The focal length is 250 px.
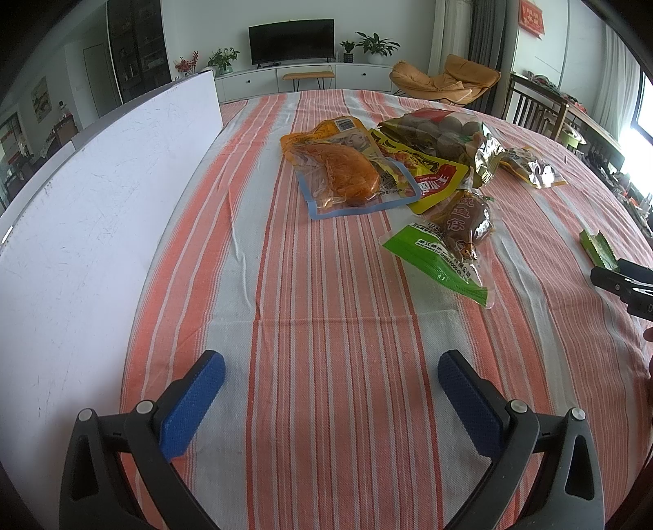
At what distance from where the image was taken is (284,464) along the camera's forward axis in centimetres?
8.4

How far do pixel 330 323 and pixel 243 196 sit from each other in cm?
13.1

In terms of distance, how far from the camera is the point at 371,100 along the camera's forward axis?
0.375 meters

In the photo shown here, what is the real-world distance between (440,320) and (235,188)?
7.35 inches

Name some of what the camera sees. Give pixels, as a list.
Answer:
- white board (94, 211)

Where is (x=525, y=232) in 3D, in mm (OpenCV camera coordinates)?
(173, -41, 170)

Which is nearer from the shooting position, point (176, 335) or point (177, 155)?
point (176, 335)

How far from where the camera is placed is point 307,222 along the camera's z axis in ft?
0.552

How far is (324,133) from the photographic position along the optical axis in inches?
9.21

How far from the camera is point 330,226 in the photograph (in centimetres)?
16.6

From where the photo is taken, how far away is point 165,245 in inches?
6.25

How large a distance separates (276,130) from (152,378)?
0.304 metres

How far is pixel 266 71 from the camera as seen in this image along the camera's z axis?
178.6cm

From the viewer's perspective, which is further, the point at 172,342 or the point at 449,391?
the point at 172,342

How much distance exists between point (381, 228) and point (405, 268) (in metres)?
0.035

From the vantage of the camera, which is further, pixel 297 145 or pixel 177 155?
pixel 297 145

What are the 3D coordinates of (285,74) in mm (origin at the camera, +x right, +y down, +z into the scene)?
(-429, -2007, 1829)

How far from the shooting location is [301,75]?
1766 mm
